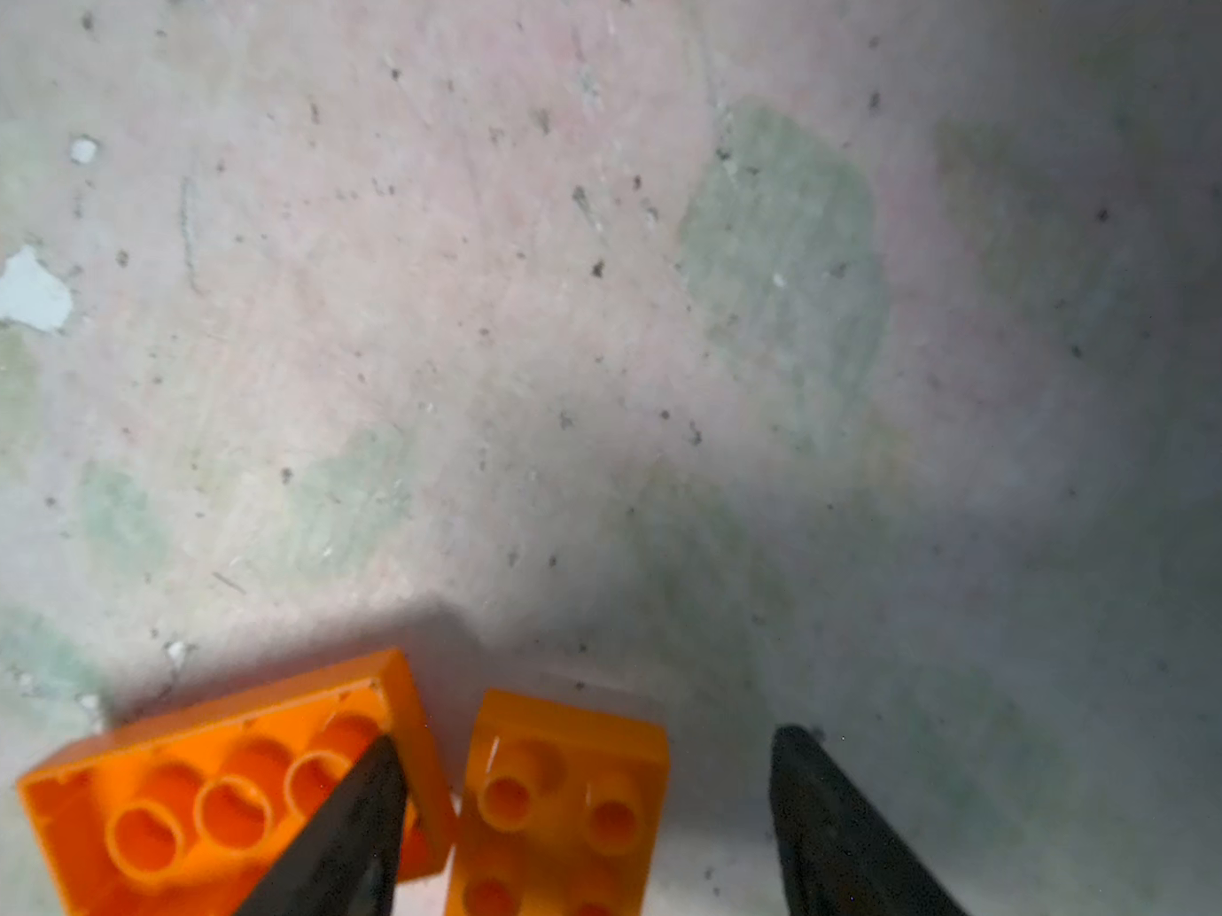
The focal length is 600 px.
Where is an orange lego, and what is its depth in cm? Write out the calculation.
Pixel: (169, 806)
Endpoints: (49, 866), (436, 753)
Apparent size = √((436 - 49)² + (866 - 753)²) = 403 px
Real size ≈ 5.8 cm
Depth = focal length × real size / apparent size = 600 × 5.8 / 403 = 8.6 cm
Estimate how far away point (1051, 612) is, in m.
0.10
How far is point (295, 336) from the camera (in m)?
0.10
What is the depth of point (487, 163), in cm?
9.5
